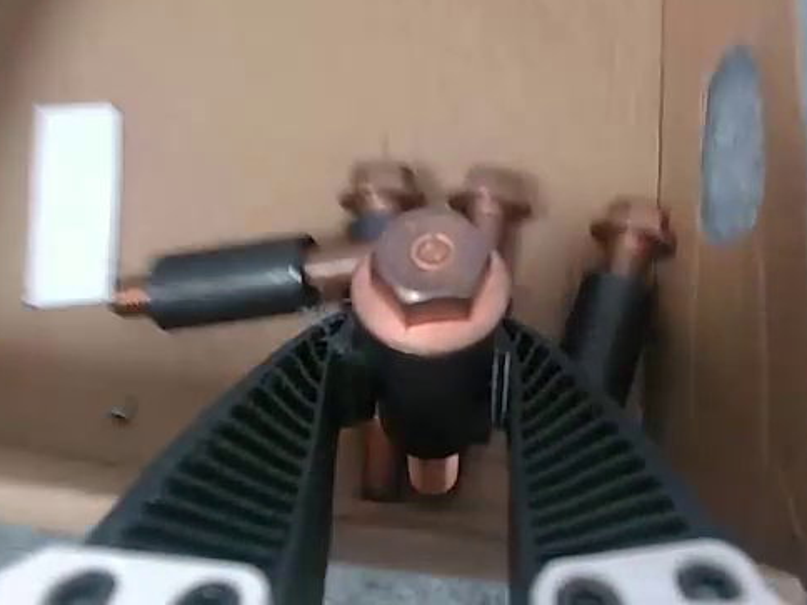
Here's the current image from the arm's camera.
Operator: Across, is the white rectangular label at pixel (70, 200) bigger than 1.1 cm? Yes or no?
Robot: yes
Operator: Farther one, the white rectangular label at pixel (70, 200) or the black sleeve at pixel (426, 399)?
Robot: white rectangular label
Operator: I need the length of the white rectangular label at pixel (70, 200). In centimetres, please.
Robot: 5.8
Operator: Estimate the camera's range to the copper hex-head bolt at pixel (431, 279). In centimetres, please.
Robot: 11.1
